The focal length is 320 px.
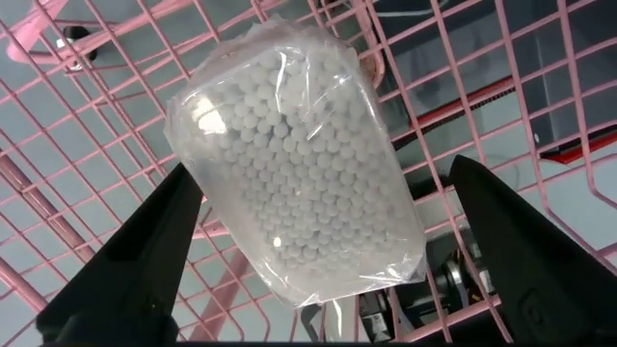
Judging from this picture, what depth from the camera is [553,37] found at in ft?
0.78
